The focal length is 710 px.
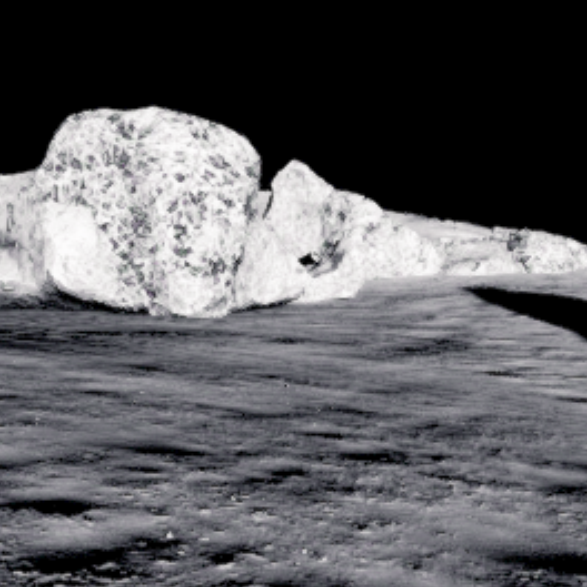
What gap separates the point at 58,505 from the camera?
5179mm

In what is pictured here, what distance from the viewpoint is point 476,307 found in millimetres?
32638

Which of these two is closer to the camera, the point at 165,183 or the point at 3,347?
the point at 3,347

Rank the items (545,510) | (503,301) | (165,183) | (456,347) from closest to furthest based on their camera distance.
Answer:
1. (545,510)
2. (456,347)
3. (165,183)
4. (503,301)

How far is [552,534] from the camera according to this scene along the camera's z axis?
559 centimetres

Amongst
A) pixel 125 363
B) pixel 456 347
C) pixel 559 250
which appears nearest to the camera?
pixel 125 363

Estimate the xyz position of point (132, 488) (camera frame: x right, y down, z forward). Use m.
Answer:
(-1.30, 1.61, 5.77)

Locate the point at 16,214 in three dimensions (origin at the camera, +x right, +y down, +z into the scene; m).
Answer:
(-10.39, -2.73, 29.02)

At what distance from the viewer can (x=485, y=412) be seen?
39.0ft

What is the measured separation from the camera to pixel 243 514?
536cm

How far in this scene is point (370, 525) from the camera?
5378 mm

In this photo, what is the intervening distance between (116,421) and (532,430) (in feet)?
20.8

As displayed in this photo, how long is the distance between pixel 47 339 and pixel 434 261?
3169cm

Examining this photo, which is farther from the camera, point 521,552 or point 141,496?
point 141,496

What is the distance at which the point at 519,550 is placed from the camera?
5.13m

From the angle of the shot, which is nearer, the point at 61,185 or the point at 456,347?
the point at 456,347

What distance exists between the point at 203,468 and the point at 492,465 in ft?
11.4

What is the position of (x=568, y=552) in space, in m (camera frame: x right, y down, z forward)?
(2.16, 2.04, 5.18)

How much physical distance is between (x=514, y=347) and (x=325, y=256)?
59.0ft

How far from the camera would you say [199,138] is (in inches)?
1046

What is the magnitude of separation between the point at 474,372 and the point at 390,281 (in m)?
25.8

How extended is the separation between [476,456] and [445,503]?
7.57ft

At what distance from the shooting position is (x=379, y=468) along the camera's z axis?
23.9ft
